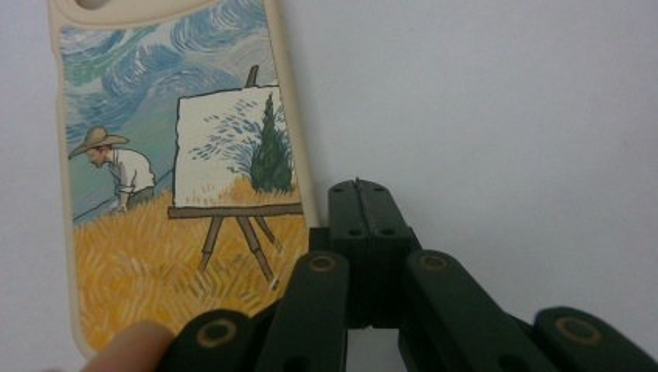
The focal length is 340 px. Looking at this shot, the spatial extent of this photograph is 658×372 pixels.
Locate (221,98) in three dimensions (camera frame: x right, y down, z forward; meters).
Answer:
(-0.036, -0.030, 0.113)

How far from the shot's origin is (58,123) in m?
0.12

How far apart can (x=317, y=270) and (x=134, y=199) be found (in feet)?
0.24

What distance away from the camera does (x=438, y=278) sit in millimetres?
65

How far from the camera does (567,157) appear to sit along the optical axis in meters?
0.11

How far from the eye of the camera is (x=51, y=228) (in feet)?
0.39

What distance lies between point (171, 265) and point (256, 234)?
28 millimetres

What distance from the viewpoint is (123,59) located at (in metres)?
0.12

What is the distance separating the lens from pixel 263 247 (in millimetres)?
104

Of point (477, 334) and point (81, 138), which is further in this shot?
point (81, 138)

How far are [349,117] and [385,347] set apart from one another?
0.253 feet

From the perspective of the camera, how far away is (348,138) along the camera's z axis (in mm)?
119

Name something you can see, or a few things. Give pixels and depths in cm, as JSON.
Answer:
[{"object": "white table", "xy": [503, 117], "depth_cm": 11.7}, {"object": "phone case", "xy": [179, 192], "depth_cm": 10.8}]

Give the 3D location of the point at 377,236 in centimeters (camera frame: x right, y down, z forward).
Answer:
(1.1, 1.1, 7.4)

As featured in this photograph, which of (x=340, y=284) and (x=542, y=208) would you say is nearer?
(x=340, y=284)

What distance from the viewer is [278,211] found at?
0.346ft

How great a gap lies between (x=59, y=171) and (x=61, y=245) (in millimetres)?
27
